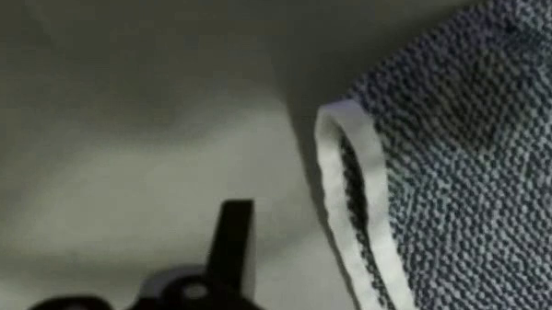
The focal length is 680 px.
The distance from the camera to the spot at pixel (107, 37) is 21.5cm.
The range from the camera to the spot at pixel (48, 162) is 22.7cm.
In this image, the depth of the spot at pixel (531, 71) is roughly 19.4cm.
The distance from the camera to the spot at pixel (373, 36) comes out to 21.1cm.
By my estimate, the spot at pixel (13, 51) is 21.7cm from the camera.
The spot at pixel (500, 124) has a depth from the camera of 19.9cm.
